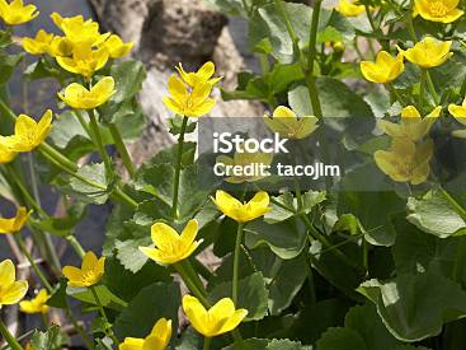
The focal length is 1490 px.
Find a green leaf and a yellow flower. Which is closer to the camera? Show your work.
Green leaf: at (418, 303), depth ~ 101.3 cm
Yellow flower: at (213, 316), depth ~ 89.8 cm
Depths: 89.8 < 101.3
Closer: yellow flower
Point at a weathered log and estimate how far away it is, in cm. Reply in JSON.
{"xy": [165, 23], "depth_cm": 180.9}
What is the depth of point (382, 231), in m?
1.056
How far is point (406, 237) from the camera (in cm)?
106.5
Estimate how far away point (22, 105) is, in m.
2.070
